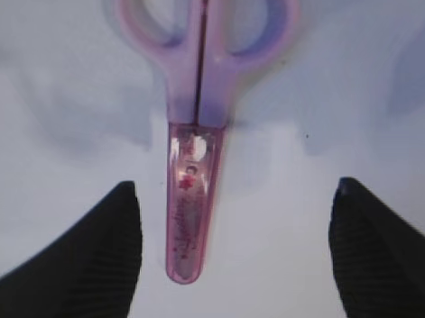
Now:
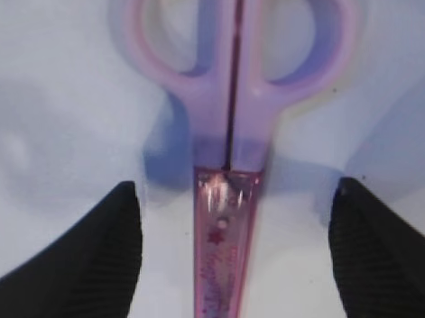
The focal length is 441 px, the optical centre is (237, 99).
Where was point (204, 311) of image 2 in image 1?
[174, 250]
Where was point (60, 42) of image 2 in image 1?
[60, 16]
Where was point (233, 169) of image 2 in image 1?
[200, 125]
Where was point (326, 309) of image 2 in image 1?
[278, 251]
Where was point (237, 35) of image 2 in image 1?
[204, 14]
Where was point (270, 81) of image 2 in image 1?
[231, 53]
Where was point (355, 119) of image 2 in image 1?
[300, 87]
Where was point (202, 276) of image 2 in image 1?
[174, 217]
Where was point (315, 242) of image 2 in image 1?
[268, 192]
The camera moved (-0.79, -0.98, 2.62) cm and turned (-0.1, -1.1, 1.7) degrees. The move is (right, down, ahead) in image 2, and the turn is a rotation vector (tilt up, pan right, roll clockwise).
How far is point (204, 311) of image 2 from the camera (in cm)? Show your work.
Match in image 1: (174, 250)
Lens distortion: small
Corrected for the turn = (174, 250) rotated by (0.1, 1.1, -1.7) degrees = (187, 250)
Shift in y = 250 - 311 = -61 px
Pixels from centre = 250 - 99 = 151 px
Depth = (focal length * move down - pixels from centre * move ahead) / shift = (441 * (-0.98) - 151 * 2.62) / (-61) = (-432.18 - 395.62) / (-61) = -827.8 / (-61) = 13.6 cm
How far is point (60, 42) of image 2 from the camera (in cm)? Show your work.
Match in image 1: (60, 16)
Lens distortion: small
Corrected for the turn = (60, 16) rotated by (0.1, 1.1, -1.7) degrees = (67, 21)
Shift in y = 21 - 42 = -21 px
Pixels from centre = 21 - 99 = -78 px
Depth = (focal length * move down - pixels from centre * move ahead) / shift = (441 * (-0.98) - (-78) * 2.62) / (-21) = (-432.18 - (-204.36)) / (-21) = -227.82 / (-21) = 10.8 cm
